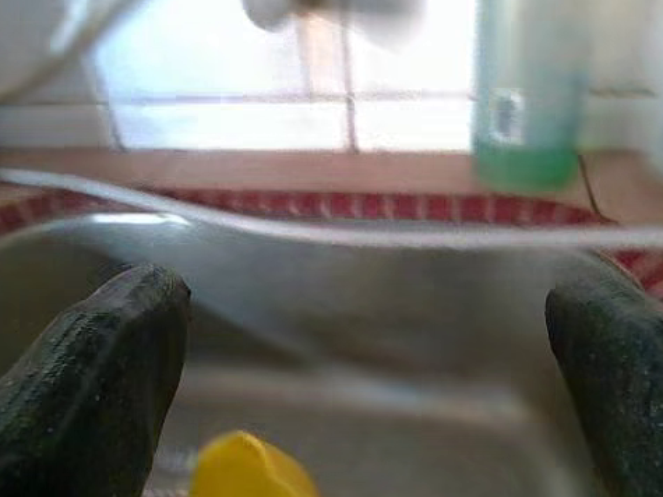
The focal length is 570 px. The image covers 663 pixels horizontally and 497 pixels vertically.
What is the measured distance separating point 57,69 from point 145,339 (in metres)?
0.42

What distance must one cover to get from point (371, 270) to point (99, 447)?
280mm

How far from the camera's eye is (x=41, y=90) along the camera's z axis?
43.7cm

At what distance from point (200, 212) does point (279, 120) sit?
0.10 meters

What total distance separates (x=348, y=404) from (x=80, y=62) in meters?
0.32

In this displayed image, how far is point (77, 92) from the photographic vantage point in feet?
1.42

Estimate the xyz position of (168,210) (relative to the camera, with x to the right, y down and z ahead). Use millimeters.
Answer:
(-105, -25, 359)

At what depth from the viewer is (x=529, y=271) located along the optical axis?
11.89 inches

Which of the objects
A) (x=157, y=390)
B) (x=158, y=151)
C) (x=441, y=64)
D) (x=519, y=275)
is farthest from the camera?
(x=158, y=151)

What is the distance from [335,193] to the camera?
352 mm

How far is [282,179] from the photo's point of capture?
14.92 inches

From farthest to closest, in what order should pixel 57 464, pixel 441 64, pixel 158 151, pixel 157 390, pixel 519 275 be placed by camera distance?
pixel 158 151 > pixel 441 64 > pixel 519 275 > pixel 157 390 > pixel 57 464

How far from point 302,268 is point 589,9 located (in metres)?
0.21

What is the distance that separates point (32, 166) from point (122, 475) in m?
0.43

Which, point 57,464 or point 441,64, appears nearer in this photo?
point 57,464

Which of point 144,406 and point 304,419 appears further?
point 304,419

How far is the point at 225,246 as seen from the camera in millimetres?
359

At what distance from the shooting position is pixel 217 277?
1.231 feet

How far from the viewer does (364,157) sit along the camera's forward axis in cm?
39.4

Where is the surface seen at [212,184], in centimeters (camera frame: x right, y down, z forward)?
(-8.1, -4.3, 38.3)

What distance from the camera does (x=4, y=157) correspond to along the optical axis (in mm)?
452

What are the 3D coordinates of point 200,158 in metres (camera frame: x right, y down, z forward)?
(-0.098, -0.067, 0.419)

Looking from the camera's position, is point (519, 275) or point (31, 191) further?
point (31, 191)
